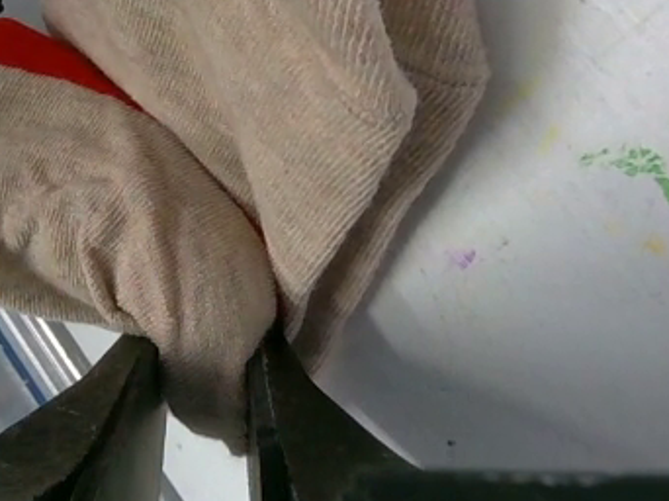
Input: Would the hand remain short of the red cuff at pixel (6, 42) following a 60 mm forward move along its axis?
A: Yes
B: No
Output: B: No
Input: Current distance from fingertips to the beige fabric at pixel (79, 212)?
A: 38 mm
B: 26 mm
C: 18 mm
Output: A: 38 mm
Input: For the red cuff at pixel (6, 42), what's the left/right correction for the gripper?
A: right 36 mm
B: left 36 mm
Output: B: left 36 mm
